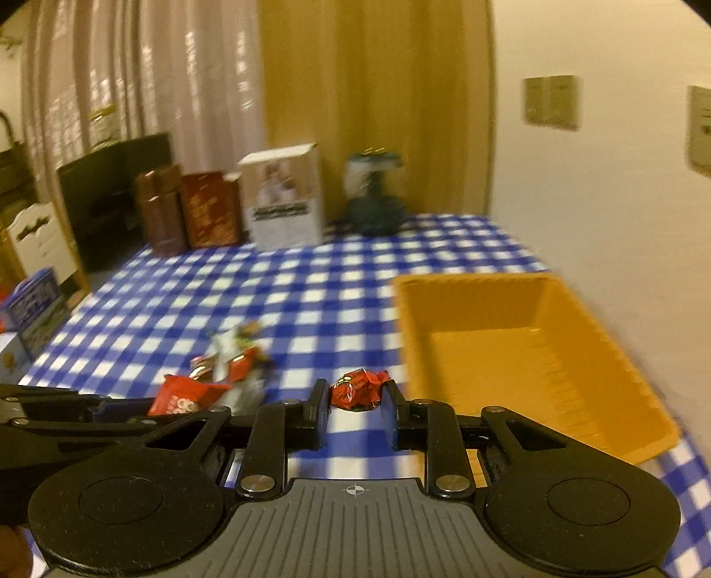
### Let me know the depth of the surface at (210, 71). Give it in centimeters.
About 115.5 cm

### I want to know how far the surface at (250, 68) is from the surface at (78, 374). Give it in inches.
About 56.5 in

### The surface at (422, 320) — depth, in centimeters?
About 37.6 cm

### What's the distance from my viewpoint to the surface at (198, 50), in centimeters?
About 107.9 cm

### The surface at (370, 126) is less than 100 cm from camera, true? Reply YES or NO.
YES

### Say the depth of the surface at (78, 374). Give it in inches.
About 13.0 in

